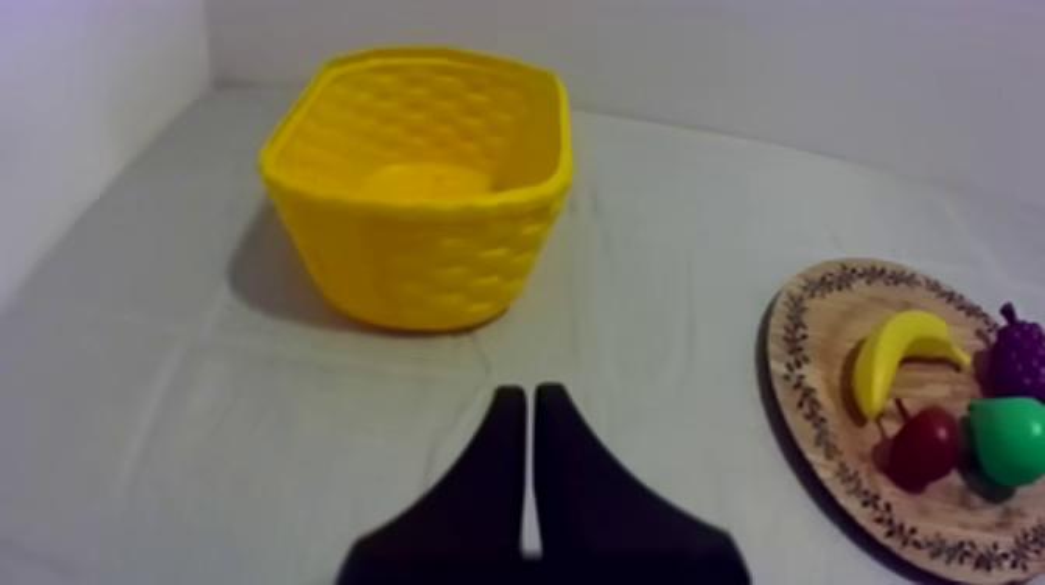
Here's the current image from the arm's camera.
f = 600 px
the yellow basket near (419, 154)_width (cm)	17.1
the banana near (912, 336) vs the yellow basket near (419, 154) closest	banana
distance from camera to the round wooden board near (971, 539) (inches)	11.4
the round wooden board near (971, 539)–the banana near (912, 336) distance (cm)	16.7
